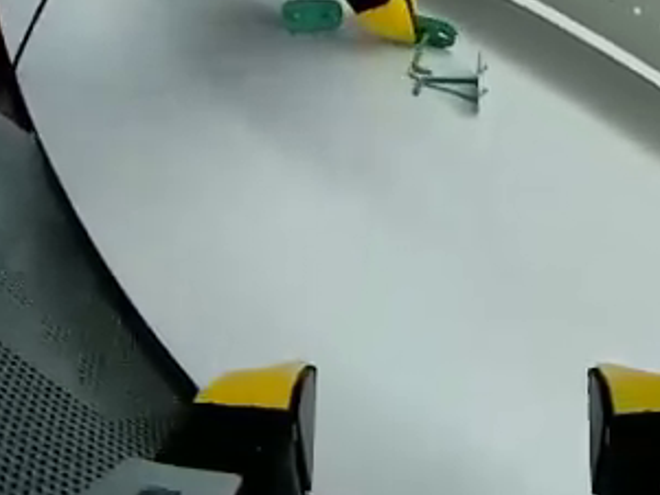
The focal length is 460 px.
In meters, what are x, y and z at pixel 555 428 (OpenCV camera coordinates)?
(0.089, 0.082, 0.171)

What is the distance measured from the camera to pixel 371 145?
0.826ft

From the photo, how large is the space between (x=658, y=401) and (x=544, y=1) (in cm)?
36.1

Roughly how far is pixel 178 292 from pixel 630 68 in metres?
0.359

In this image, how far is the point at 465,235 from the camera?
0.727ft

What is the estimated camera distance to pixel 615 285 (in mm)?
202

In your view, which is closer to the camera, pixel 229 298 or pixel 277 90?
pixel 229 298

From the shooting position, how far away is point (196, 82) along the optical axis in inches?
11.03

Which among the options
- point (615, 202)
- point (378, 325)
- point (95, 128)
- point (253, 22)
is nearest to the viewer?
point (378, 325)

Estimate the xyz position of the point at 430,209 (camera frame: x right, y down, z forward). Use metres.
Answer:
(0.051, -0.019, 0.230)

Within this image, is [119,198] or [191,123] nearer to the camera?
[119,198]

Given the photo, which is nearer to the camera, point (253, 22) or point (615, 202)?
point (615, 202)

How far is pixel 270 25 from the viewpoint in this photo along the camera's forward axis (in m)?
0.312

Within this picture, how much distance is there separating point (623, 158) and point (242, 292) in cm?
23.8

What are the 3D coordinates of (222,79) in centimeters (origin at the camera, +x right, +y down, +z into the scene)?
(-7.3, -10.4, 28.2)

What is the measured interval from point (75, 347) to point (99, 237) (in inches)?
2.36

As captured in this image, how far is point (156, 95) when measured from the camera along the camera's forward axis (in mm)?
275

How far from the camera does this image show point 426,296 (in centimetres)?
20.6

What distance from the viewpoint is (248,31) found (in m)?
0.310

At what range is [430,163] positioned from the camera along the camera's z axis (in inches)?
9.65

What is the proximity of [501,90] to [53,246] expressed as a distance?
29.1 cm

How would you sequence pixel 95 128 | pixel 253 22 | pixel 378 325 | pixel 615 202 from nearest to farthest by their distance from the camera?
pixel 378 325, pixel 615 202, pixel 95 128, pixel 253 22

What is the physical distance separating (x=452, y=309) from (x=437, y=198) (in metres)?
0.062
